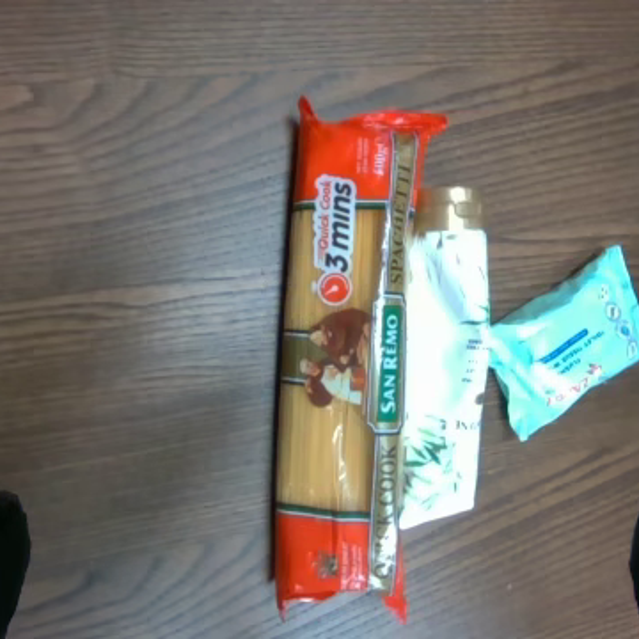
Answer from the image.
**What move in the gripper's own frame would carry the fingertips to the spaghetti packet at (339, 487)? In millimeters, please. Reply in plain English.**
Measured from the fingertips in the gripper's own frame, the spaghetti packet at (339, 487) lies 12 mm to the right, 162 mm down and 188 mm forward.

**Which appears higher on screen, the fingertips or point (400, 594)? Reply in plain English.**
In the image, the fingertips appear higher than point (400, 594).

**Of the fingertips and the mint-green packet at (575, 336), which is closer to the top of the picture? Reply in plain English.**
The mint-green packet at (575, 336) is closer to the top edge than the fingertips.

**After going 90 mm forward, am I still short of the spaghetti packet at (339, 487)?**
yes

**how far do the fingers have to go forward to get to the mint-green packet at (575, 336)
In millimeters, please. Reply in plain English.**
About 273 mm.

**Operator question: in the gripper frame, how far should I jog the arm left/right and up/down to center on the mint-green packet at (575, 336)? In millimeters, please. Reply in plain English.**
Move 172 mm to the right and 107 mm down.

